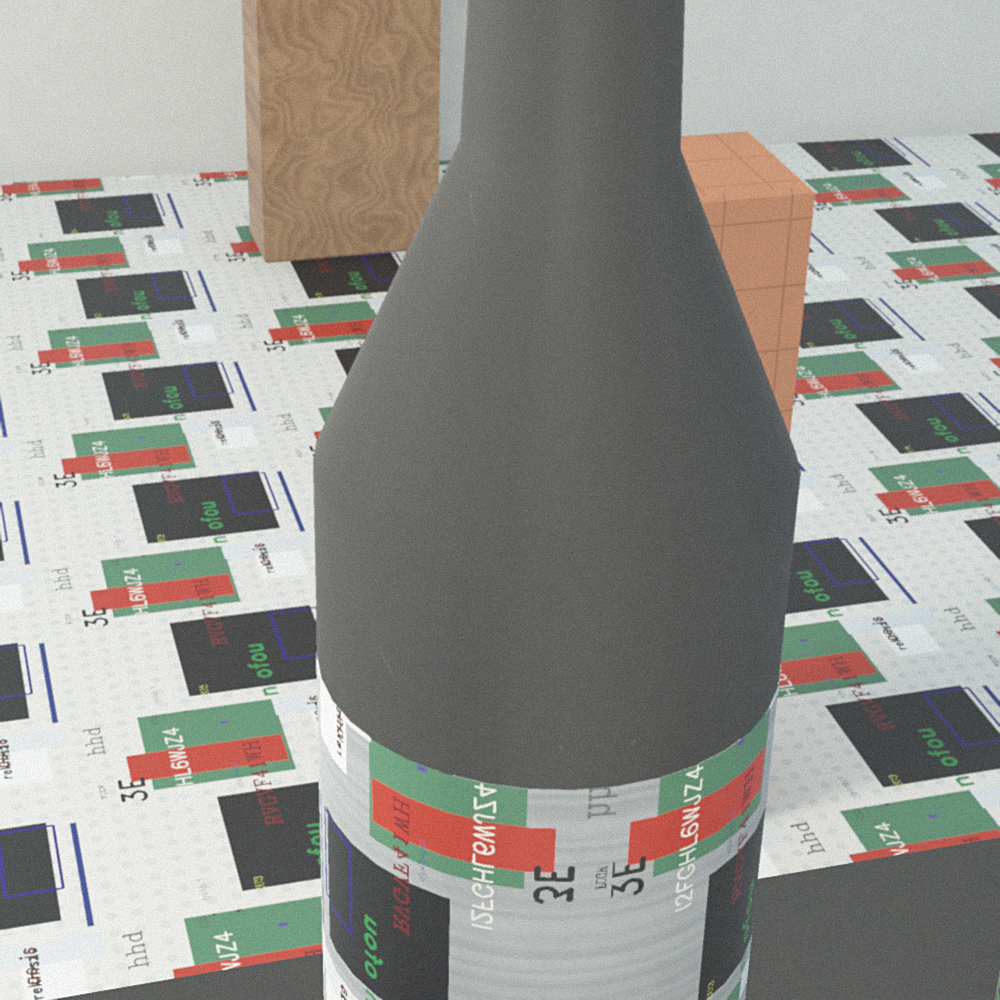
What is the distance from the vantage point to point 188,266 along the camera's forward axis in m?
2.891

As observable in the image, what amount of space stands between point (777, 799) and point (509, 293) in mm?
1641

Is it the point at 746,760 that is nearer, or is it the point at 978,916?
the point at 746,760

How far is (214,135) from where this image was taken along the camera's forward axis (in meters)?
3.174

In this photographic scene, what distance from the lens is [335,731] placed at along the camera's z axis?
33.7 centimetres

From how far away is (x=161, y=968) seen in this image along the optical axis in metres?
1.683

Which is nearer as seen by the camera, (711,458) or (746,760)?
(711,458)

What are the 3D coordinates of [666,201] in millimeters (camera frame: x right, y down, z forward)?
(23, -42, 299)

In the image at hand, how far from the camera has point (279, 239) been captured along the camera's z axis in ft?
9.487

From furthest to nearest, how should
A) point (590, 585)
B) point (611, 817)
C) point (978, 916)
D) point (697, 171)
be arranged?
1. point (697, 171)
2. point (978, 916)
3. point (611, 817)
4. point (590, 585)

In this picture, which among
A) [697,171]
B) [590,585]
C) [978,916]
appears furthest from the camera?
[697,171]

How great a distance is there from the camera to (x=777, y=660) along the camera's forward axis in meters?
0.336

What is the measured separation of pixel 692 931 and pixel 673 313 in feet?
0.342

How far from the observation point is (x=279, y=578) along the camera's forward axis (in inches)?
86.47

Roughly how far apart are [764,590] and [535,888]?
0.058m

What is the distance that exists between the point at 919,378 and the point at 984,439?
167mm

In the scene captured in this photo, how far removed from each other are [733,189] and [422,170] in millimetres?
1386

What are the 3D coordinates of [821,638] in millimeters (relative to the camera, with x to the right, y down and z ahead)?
(321, 138, 2123)

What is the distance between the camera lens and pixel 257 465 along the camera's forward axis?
240.6 cm

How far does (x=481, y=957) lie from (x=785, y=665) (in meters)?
1.769

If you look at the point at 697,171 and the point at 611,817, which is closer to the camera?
the point at 611,817

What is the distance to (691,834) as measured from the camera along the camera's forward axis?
1.083ft

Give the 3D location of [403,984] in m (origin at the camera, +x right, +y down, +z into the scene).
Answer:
(-0.016, 0.079, 0.346)
